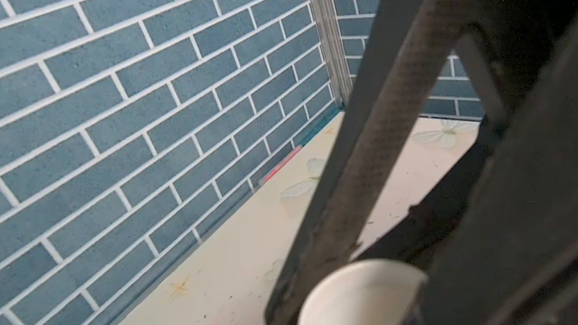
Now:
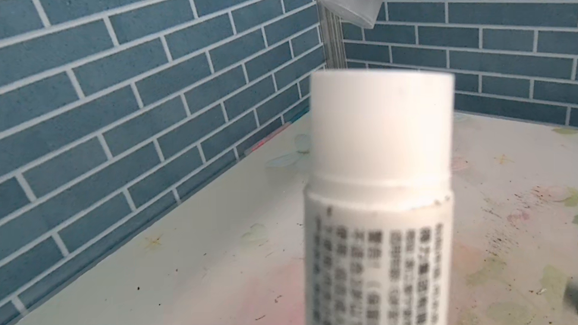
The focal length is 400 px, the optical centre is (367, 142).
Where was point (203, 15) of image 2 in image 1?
[207, 55]
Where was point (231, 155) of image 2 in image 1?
[245, 187]
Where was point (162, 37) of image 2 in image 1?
[168, 83]
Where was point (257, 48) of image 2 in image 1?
[262, 78]
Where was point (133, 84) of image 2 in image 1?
[145, 133]
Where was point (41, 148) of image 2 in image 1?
[63, 210]
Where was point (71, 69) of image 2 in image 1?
[84, 130]
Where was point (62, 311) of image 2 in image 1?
out of view
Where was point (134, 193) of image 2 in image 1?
[155, 240]
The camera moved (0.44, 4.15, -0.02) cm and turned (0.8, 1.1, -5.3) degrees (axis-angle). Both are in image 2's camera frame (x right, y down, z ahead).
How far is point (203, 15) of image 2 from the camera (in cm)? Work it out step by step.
In image 1: (207, 55)
Lens distortion: small, but non-square pixels can throw off triangulation
Depth ~ 60.8 cm
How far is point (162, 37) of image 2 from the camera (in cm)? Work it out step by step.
In image 1: (168, 83)
Lens distortion: small, but non-square pixels can throw off triangulation
Depth ~ 56.1 cm
